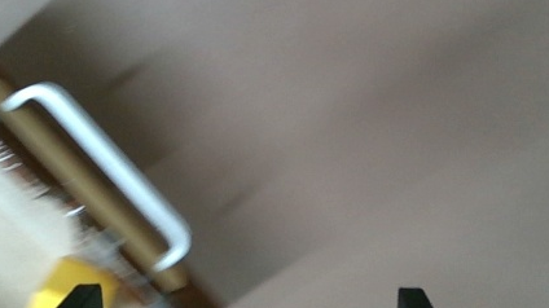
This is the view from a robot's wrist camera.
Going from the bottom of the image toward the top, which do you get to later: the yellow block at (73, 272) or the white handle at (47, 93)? the white handle
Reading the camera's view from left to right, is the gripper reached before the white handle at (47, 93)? no
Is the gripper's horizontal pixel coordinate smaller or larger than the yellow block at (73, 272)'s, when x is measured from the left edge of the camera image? larger
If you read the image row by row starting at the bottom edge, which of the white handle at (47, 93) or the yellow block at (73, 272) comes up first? the yellow block
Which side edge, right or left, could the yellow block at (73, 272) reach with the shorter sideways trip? left
